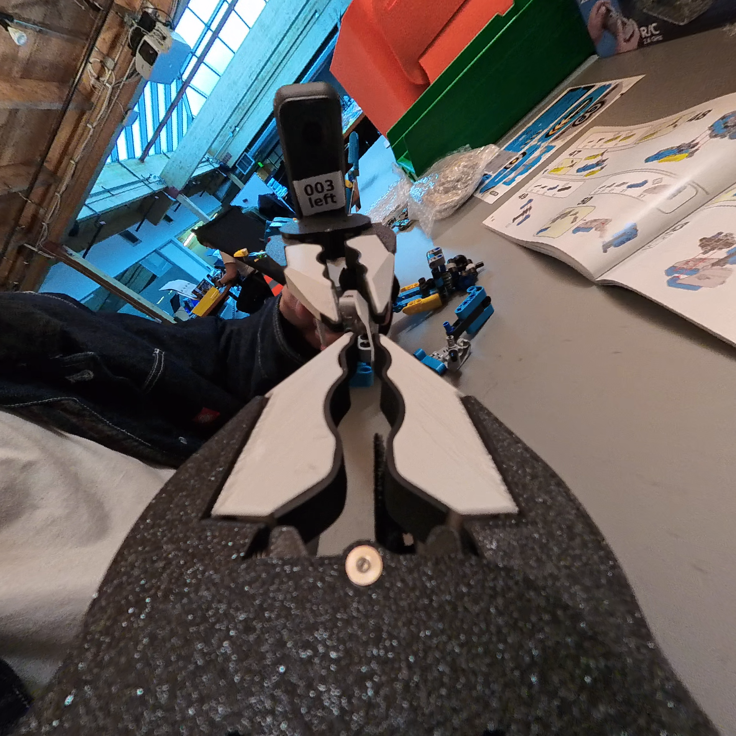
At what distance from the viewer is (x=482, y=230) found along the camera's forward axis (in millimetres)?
345

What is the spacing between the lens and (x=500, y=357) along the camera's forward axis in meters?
0.223

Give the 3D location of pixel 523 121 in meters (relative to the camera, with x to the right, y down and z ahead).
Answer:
(0.224, -0.356, 0.447)

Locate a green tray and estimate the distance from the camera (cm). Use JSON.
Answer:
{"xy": [478, 99], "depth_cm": 42.9}

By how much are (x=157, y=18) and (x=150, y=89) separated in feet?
6.522

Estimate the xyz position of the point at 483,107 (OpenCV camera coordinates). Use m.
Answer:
(0.163, -0.368, 0.437)

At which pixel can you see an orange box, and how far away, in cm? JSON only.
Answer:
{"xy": [398, 51], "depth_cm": 54.4}

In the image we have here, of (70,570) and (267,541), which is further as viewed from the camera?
(70,570)

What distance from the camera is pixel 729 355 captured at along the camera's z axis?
0.445ft

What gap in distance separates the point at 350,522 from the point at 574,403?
0.167 m

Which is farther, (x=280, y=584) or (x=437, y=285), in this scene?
(x=437, y=285)

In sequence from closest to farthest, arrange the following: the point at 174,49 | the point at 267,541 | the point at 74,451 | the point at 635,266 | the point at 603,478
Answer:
the point at 267,541
the point at 603,478
the point at 635,266
the point at 74,451
the point at 174,49

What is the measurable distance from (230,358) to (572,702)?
44.2cm

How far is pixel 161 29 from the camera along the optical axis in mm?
3371

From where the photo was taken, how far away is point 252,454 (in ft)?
0.249

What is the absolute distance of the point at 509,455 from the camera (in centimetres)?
7.6

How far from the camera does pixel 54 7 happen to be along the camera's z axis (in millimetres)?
3081

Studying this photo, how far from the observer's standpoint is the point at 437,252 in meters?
0.297

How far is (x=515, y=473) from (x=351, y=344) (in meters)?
0.074
